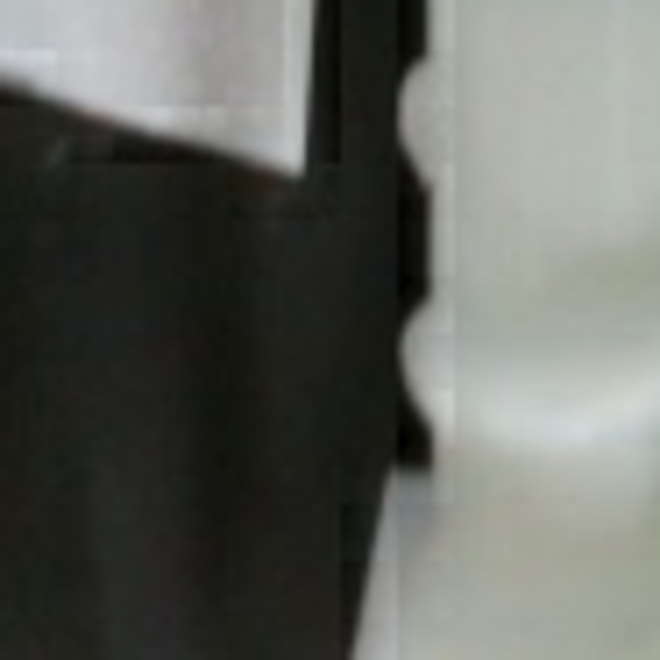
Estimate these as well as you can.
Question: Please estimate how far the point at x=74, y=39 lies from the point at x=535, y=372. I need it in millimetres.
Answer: ~47mm

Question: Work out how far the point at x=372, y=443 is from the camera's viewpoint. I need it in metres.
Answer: ~0.096m

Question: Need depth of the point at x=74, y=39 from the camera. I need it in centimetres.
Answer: ~9.5cm

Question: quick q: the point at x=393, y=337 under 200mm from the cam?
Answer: Yes

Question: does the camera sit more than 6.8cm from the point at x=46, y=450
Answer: Yes

